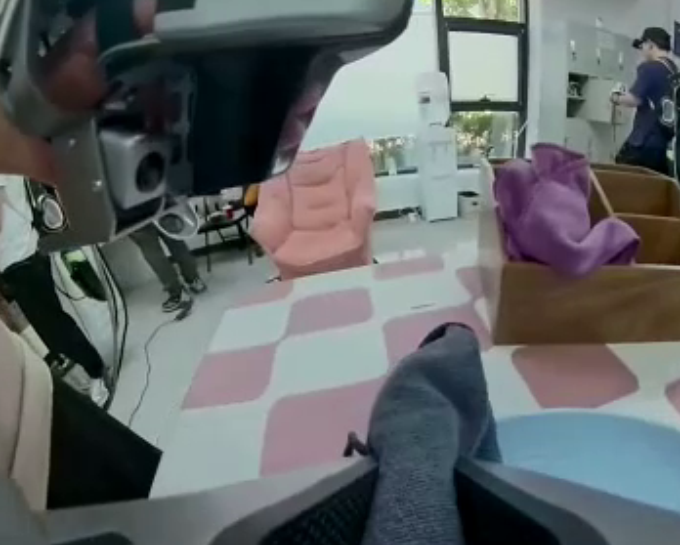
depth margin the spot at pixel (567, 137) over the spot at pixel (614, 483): 2.006 m.
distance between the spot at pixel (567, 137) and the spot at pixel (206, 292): 3.405 m.
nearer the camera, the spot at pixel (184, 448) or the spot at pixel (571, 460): The spot at pixel (571, 460).
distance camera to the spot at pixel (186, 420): 0.207 m.
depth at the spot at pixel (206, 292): 2.440 m.
